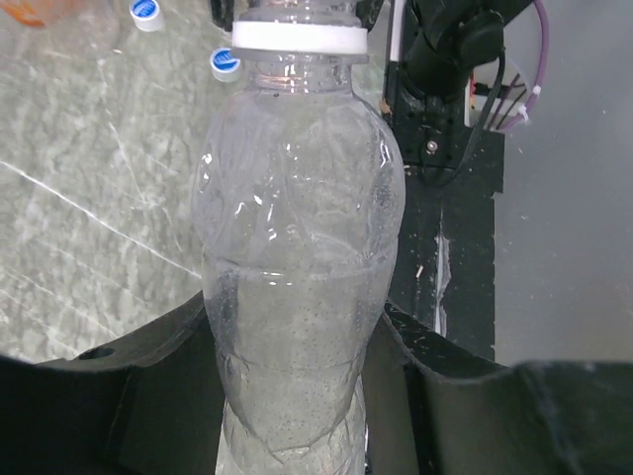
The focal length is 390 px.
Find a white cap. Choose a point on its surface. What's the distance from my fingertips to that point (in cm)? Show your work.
Where the fingertips would meet: pixel (299, 286), depth ≈ 14.9 cm
White cap: pixel (143, 15), depth ≈ 39.5 cm
Ahead = object depth - fingertip depth = 39.5 - 14.9 = 24.6 cm
Right of the fingertips ≈ -17.1 cm
Down from the fingertips ≈ -24.9 cm
Distance = √(ahead² + right² + down²) = √(24.6² + (-17.1)² + (-24.9)²) = 39.0 cm
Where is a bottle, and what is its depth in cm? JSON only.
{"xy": [298, 200], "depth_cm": 8.2}
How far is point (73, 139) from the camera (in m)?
0.369
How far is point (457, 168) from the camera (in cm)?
37.6
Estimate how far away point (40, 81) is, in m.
0.383
